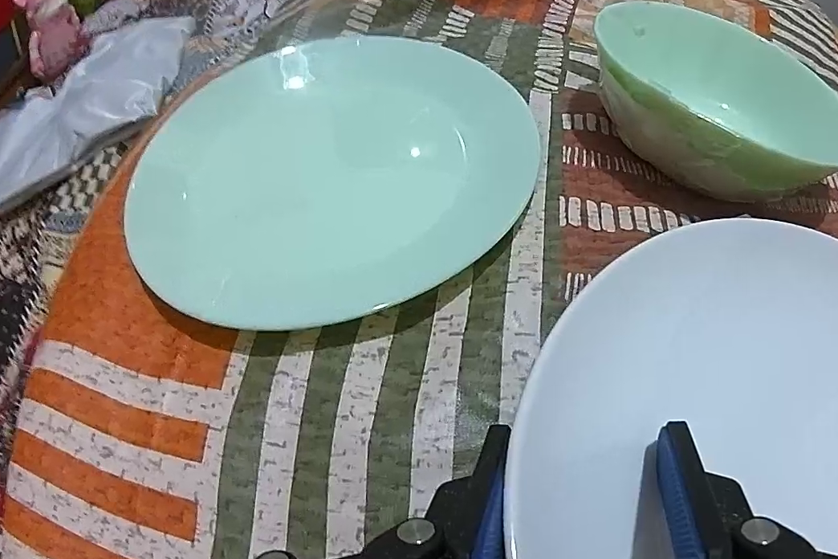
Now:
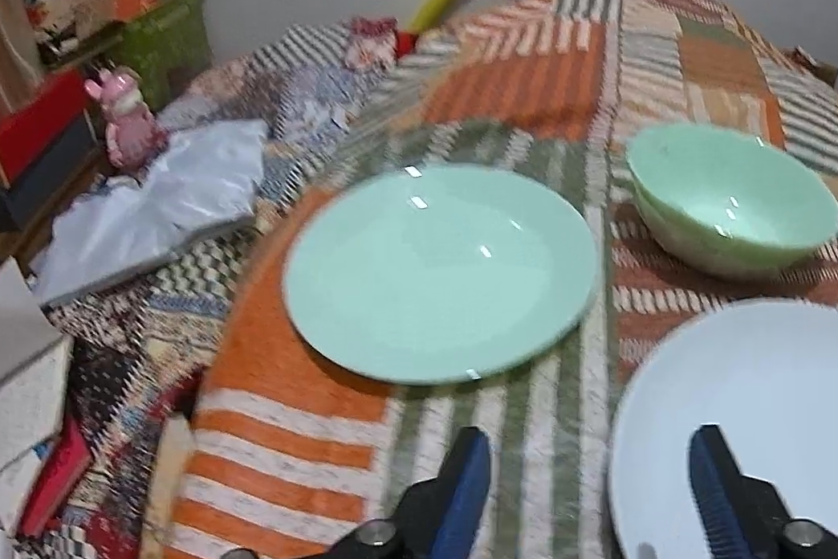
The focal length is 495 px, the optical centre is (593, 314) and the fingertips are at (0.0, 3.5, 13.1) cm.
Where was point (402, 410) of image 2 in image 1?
[246, 371]
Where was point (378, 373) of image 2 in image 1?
[217, 315]
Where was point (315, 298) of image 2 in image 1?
[160, 210]
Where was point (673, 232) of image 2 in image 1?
[648, 125]
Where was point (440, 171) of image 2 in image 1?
[346, 42]
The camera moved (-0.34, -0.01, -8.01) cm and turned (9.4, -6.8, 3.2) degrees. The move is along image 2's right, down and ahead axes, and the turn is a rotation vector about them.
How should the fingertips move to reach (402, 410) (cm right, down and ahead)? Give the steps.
Same point in image 1: (246, 371)
Lens distortion: too large to triangulate
Depth ≈ 21.2 cm
Right of the camera ≈ -8.8 cm
Down from the camera ≈ 4.4 cm
Offset = (right, down, depth) - fingertips = (-8.8, 4.4, 21.2) - (0.0, 3.5, 13.1) = (-8.8, 0.9, 8.1) cm
If I closed now, would that point be between the fingertips? no
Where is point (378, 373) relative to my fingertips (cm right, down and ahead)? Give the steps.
Same point in image 1: (217, 315)
Lens distortion: too large to triangulate
Depth ≈ 20.8 cm
Right of the camera ≈ -9.7 cm
Down from the camera ≈ 2.7 cm
Offset = (right, down, depth) - fingertips = (-9.7, 2.7, 20.8) - (0.0, 3.5, 13.1) = (-9.7, -0.8, 7.7) cm
If I closed now, would that point be between the fingertips? no
